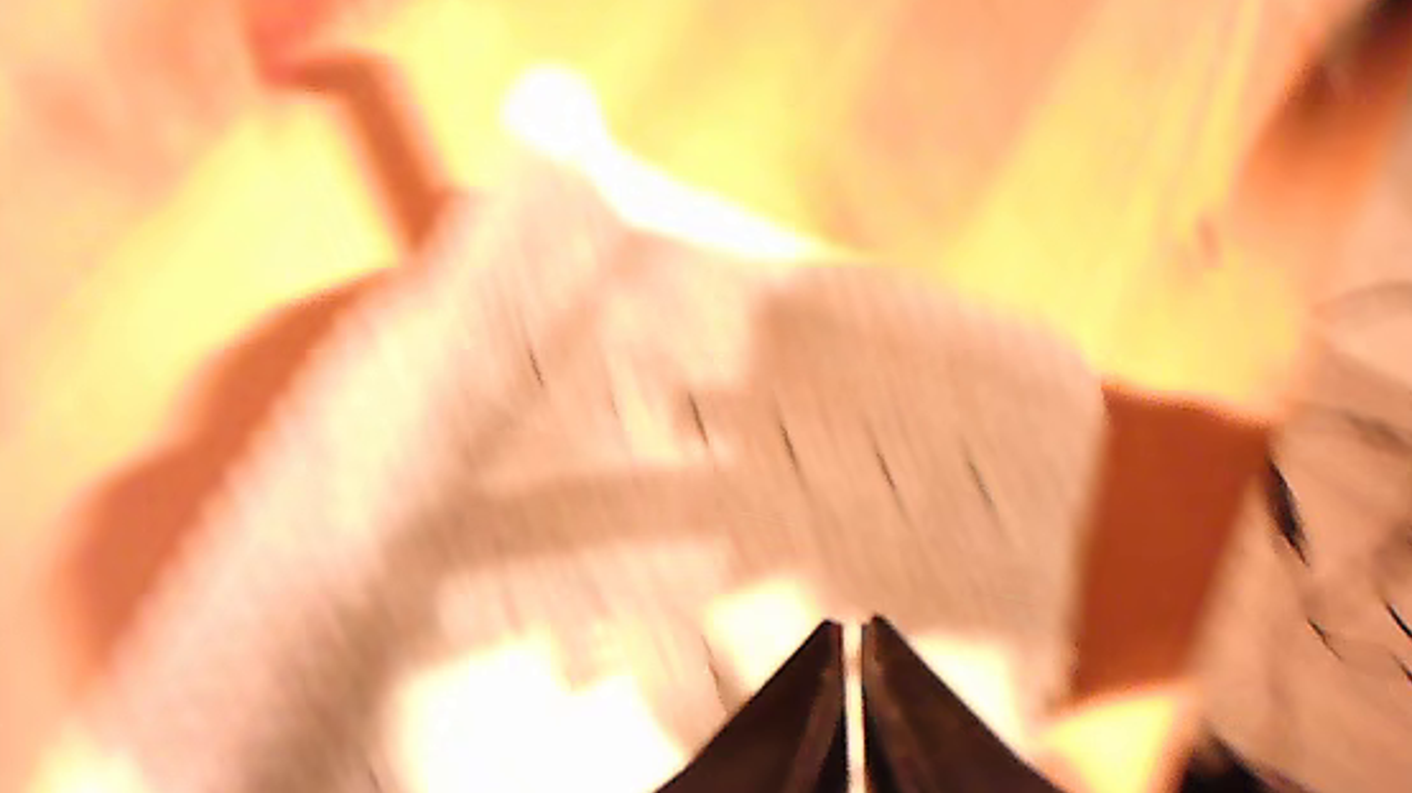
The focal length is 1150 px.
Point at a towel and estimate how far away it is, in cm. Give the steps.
Location: (748, 518)
Edges: (146, 605), (1077, 355)
Span in the image = sqrt((1077 - 146)^2 + (605 - 355)^2) = 964 px
True span ≈ 20.5 cm
Depth = focal length * true span / span in the image = 1150 * 20.5 / 964 = 24.5 cm
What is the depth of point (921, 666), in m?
0.12
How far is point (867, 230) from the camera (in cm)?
28.7
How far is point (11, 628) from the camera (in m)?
0.21
